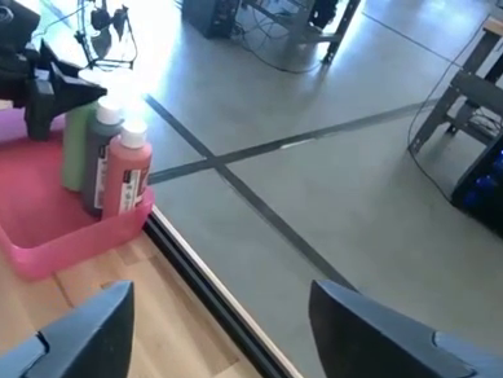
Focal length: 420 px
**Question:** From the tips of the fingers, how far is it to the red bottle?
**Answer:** ~38.1 cm.

